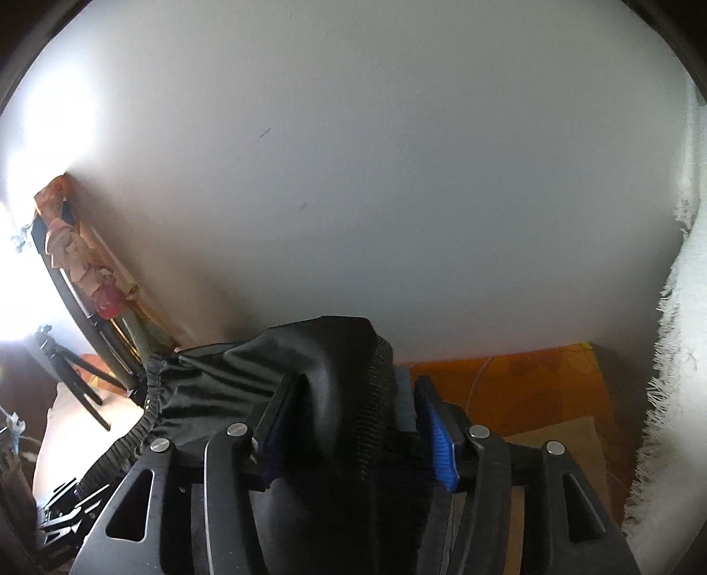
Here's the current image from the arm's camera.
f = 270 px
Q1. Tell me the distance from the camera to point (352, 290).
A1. 21.6 centimeters.

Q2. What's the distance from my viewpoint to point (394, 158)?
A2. 13.8 centimeters.

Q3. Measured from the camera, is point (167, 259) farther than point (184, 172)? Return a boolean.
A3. True

